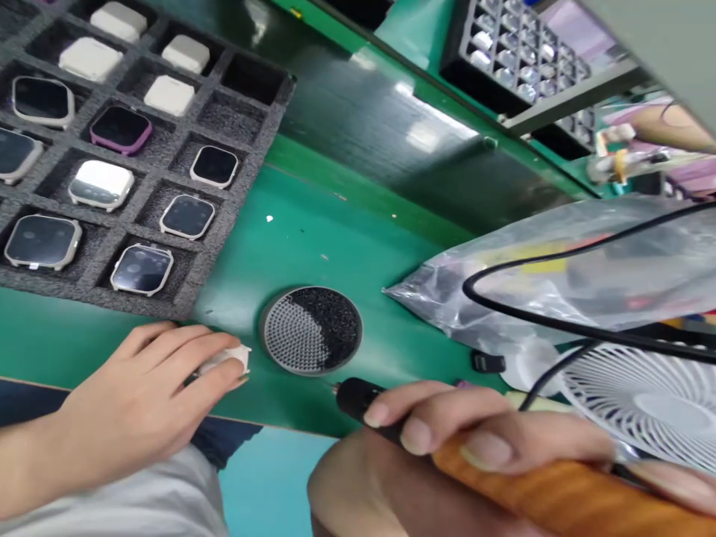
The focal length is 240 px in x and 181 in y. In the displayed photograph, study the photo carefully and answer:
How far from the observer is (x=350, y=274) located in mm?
313

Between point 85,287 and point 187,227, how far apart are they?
3.75 inches

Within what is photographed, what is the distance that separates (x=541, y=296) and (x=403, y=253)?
0.137 metres

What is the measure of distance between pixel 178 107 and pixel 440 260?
0.368 m

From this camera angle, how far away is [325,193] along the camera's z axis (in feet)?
1.040

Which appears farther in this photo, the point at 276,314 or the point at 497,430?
the point at 276,314

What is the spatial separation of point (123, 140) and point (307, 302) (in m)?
0.259

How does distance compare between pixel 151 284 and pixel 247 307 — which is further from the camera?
pixel 247 307

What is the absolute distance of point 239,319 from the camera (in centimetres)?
21.7

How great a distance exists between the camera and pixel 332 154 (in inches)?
13.33

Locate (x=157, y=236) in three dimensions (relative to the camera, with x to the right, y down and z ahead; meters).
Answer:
(-0.146, -0.033, 0.139)

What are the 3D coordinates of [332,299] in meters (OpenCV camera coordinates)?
(-0.026, 0.045, 0.269)

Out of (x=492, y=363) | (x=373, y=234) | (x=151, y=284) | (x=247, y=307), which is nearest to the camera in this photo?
(x=151, y=284)

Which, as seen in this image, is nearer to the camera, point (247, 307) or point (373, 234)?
point (247, 307)

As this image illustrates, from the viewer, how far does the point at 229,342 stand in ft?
0.582

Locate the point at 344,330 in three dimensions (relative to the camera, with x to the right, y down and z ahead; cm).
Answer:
(-1.5, 8.8, 27.4)

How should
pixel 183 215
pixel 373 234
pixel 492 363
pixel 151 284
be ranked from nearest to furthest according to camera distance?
pixel 151 284 < pixel 183 215 < pixel 373 234 < pixel 492 363

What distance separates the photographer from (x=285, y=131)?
29.2cm

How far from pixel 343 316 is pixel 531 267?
22.7 cm

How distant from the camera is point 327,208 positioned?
12.33 inches

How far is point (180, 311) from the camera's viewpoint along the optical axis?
5.68 inches

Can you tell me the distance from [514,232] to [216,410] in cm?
40.0

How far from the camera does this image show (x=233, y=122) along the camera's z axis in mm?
211
